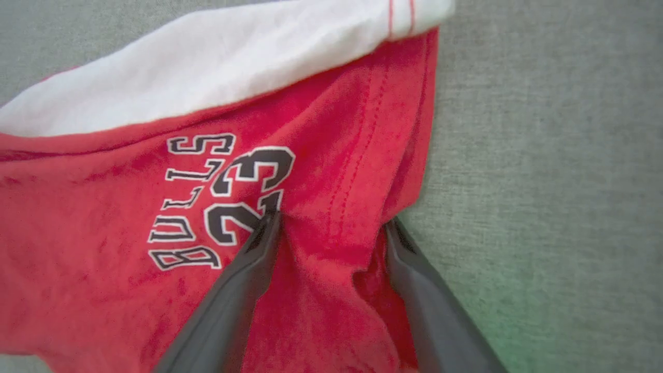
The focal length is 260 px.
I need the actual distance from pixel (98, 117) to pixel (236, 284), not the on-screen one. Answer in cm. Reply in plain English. Measured in 3D, the distance from pixel (98, 117) to pixel (236, 284) is 13.8 cm.
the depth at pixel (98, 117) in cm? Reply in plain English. By my estimate, pixel (98, 117) is 13.5 cm from the camera.
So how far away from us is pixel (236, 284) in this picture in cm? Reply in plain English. The estimated depth of pixel (236, 284) from the camera is 7.3 cm.
